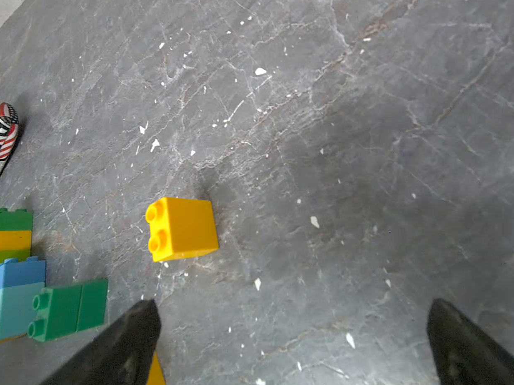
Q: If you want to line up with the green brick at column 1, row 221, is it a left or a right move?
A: left
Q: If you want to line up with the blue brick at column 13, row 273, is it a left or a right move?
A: left
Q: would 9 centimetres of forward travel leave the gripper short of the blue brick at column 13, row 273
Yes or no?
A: Yes
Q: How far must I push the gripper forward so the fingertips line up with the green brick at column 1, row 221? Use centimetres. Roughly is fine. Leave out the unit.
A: 16
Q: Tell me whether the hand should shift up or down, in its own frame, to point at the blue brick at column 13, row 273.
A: down
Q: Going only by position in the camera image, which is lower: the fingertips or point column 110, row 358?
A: Point column 110, row 358
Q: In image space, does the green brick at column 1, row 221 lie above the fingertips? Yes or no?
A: Yes
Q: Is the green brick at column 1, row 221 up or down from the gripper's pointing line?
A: down
